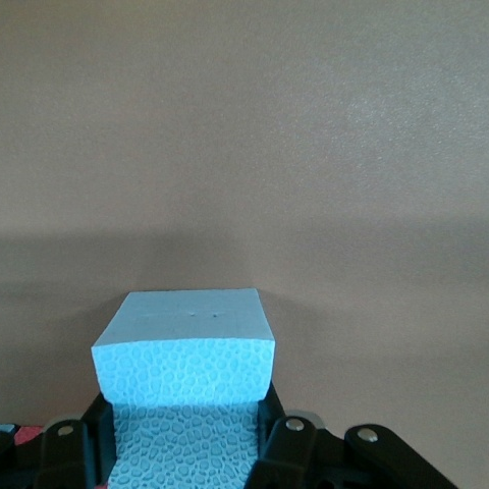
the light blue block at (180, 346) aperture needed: 5.9 centimetres.
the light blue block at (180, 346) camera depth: 12.5 centimetres.
